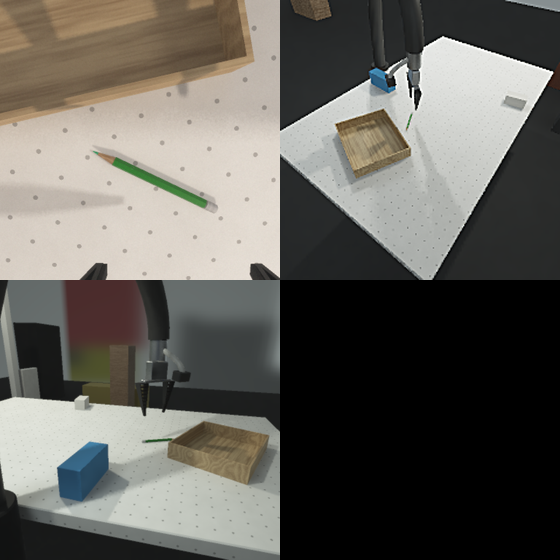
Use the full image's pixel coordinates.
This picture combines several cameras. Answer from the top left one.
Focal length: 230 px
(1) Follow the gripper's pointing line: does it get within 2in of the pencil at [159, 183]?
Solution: yes
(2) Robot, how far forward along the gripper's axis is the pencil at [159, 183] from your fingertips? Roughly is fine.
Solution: 7cm
